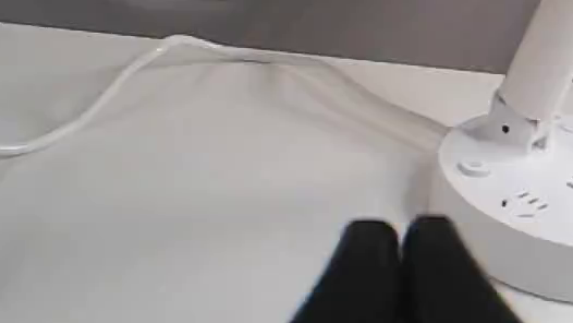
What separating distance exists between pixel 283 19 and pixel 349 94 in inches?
31.86

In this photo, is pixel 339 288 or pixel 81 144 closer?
pixel 339 288

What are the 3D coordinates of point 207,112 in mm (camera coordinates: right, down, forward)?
(-49, -30, 617)

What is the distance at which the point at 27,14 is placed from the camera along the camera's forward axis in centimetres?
149.4

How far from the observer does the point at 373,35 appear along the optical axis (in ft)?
4.714

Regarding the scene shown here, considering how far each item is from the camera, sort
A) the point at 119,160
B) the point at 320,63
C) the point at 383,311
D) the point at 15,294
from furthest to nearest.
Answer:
1. the point at 320,63
2. the point at 119,160
3. the point at 15,294
4. the point at 383,311

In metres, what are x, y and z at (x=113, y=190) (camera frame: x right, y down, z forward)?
(-0.090, 0.014, 0.538)

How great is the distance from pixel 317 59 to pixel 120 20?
2.768 ft

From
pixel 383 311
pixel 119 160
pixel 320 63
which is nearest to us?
pixel 383 311

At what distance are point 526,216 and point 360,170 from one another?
11.8cm

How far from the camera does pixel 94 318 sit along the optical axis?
1.472 ft

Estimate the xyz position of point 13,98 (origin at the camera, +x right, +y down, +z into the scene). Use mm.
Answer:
(-165, -39, 618)

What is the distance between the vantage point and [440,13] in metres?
1.409

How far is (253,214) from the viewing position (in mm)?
524

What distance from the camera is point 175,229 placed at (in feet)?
1.670

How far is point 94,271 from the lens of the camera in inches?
18.80

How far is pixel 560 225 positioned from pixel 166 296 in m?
0.190

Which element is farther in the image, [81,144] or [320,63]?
[320,63]

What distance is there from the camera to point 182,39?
0.683 metres

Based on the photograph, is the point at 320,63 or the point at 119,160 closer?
the point at 119,160

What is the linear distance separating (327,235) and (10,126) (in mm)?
203

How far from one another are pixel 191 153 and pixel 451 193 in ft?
0.517

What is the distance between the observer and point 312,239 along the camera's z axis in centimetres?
50.8
